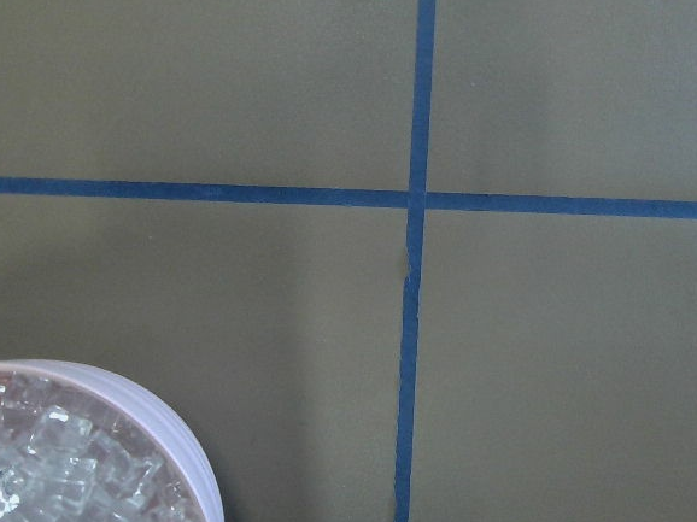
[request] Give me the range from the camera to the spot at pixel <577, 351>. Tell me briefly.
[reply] Close to 334 mm.
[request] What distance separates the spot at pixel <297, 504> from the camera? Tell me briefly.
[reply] 348 mm, roughly.
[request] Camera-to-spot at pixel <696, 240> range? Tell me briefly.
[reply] Approximately 325 mm.
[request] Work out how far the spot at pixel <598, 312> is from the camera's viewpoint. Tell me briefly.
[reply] I'd estimate 331 mm.
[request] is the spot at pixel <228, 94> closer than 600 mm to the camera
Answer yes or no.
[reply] yes
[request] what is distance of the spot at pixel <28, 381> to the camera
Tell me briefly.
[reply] About 297 mm from the camera.
